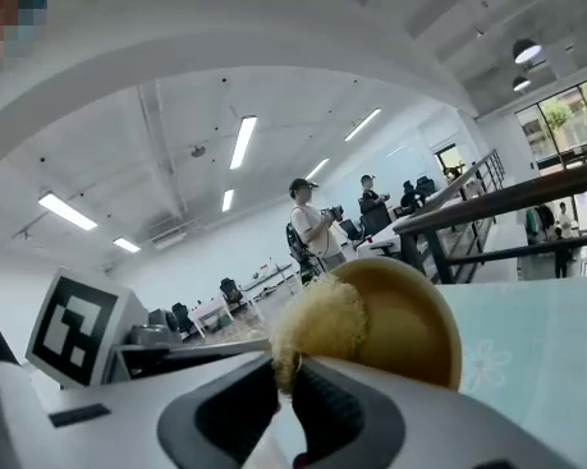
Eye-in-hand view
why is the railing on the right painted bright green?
it isn't green, the railing is dark brown and black.
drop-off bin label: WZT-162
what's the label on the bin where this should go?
WZT-162
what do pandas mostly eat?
pandas mostly eat bamboo.
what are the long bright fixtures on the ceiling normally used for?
lighting up the room
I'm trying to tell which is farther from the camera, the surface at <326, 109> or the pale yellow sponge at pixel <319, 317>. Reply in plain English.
The surface at <326, 109> is further away.
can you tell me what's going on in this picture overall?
a dark gripper is holding a fluffy pale yellow thing next to a tipped yellowish-brown round container on a table. behind it is a big white room with strip lights, desks and office chairs, and a couple of people in caps standing around. there's a railing and some tall windows over on the right.
